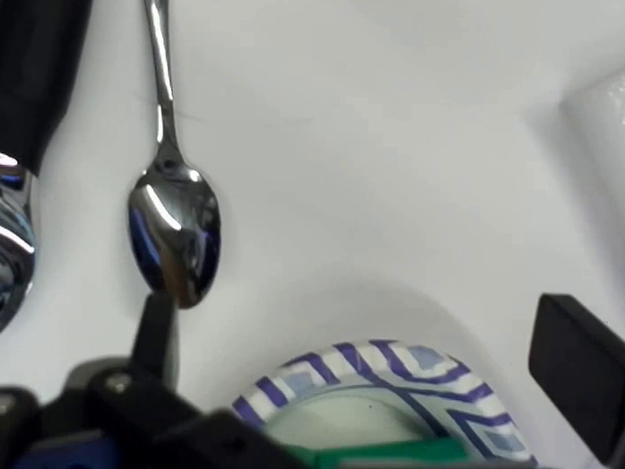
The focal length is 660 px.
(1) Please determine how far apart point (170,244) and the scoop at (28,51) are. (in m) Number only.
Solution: 0.087
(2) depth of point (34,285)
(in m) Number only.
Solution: 0.244
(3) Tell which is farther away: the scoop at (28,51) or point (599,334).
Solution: scoop at (28,51)
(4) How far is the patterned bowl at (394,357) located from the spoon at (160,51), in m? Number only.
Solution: 0.153
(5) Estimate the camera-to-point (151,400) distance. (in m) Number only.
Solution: 0.108
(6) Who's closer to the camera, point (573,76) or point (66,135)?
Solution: point (66,135)
